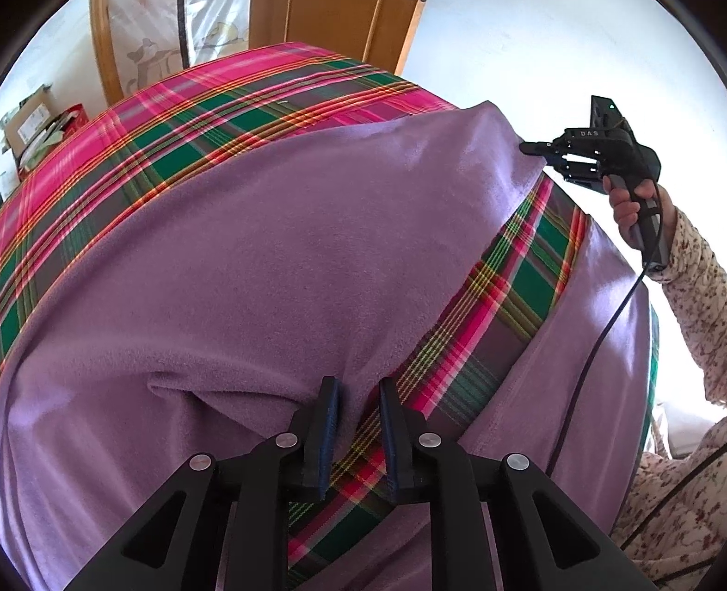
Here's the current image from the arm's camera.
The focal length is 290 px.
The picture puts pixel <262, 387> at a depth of 10.9 centimeters.
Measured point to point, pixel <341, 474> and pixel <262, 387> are 5.3 centimeters apart.
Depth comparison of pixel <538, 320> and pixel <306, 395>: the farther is pixel <538, 320>.
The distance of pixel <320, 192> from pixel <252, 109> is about 15.0 centimeters.
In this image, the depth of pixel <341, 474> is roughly 10.9 centimeters.
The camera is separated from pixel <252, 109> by 21.5 centimeters.
